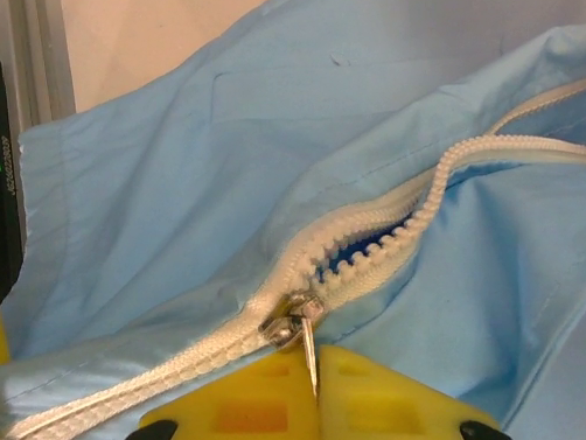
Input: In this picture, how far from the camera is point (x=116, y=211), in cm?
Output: 26.8 cm
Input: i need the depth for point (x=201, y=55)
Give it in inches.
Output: 11.5 in
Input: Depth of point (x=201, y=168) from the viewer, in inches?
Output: 10.4 in
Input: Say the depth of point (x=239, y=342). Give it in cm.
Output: 9.6 cm
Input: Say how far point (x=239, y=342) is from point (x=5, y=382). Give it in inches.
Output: 1.9 in
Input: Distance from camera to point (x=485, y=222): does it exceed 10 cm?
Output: yep
